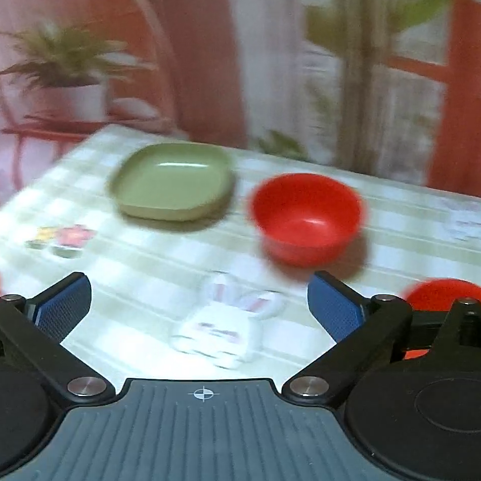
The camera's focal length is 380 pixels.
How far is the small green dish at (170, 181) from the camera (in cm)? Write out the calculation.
Physical size ≈ 15.7 cm
Opposite edges: (109, 182), (232, 182)
Size in the image = 232 - 109 = 123 px
Distance = focal length × physical size / size in the image = 380 × 15.7 / 123 = 48.5 cm
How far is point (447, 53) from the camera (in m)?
0.377
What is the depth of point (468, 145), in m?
0.422
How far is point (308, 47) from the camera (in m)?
0.467
